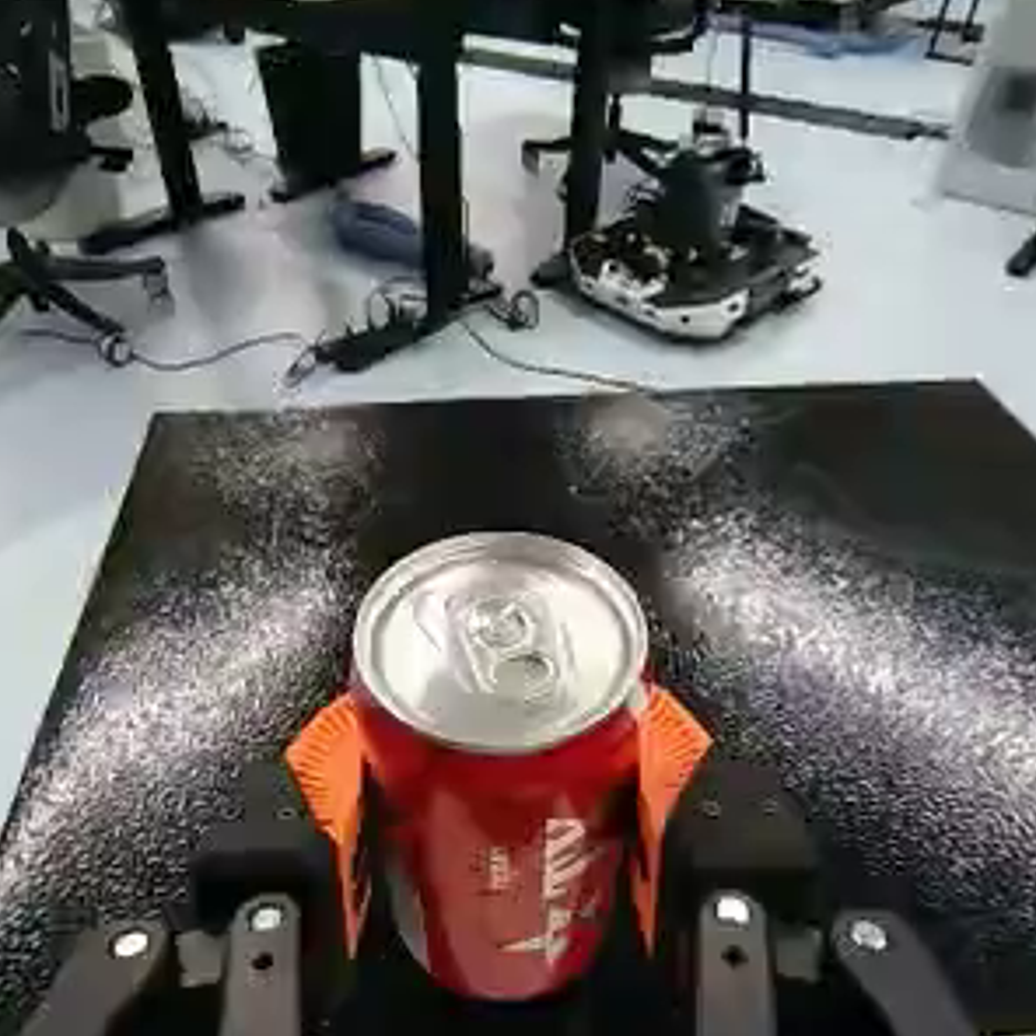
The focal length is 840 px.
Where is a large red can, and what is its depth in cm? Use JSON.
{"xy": [495, 642], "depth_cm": 15.8}
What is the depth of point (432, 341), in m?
2.202
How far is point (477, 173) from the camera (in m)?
3.176
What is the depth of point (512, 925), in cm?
17.9
